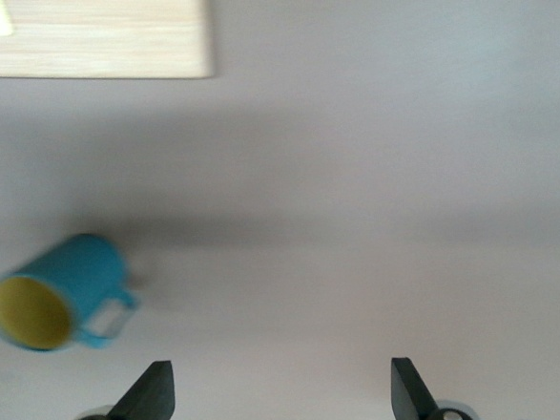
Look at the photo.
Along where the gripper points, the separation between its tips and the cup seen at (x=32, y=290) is seven inches.
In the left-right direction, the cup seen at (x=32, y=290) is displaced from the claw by nine inches to the left.
